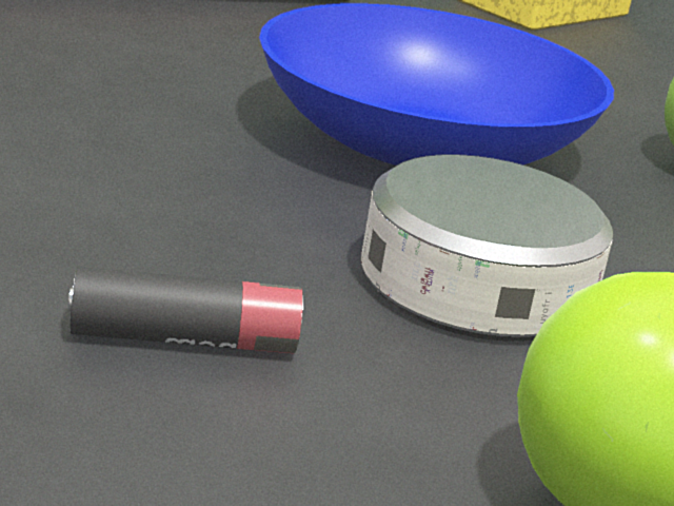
Q1. How far does the camera sit from the battery at <185, 310>? Report lengths in cm.
A1. About 43.2 cm from the camera.

Q2. How far does the camera sit from the spot at <138, 314>? Report lengths in cm.
A2. About 43.0 cm from the camera.

Q3. How far does the camera sit from the bowl at <432, 82>? Report lengths in cm.
A3. About 67.8 cm from the camera.

Q4. How far does the camera sit from the can at <481, 245>? Report lengths in cm.
A4. About 46.1 cm from the camera.

